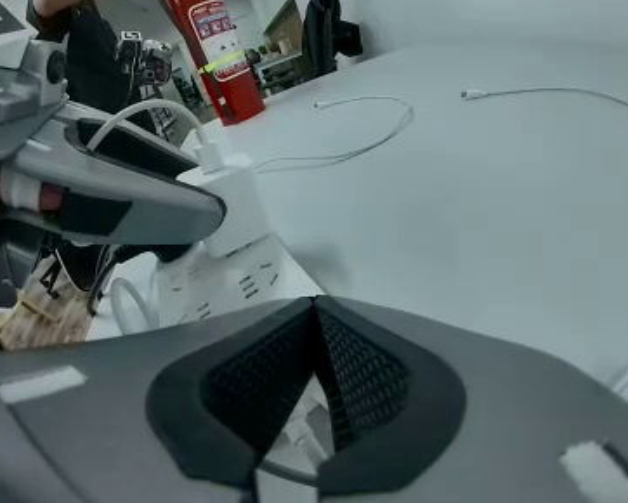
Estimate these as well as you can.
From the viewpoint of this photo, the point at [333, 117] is 40 centimetres away.
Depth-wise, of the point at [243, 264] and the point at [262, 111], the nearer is the point at [243, 264].
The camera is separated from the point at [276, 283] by 15 centimetres.
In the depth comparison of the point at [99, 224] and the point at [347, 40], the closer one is the point at [99, 224].
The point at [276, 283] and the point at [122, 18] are 590 centimetres apart.
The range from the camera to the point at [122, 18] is 280 centimetres.
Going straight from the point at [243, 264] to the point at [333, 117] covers 34 centimetres.
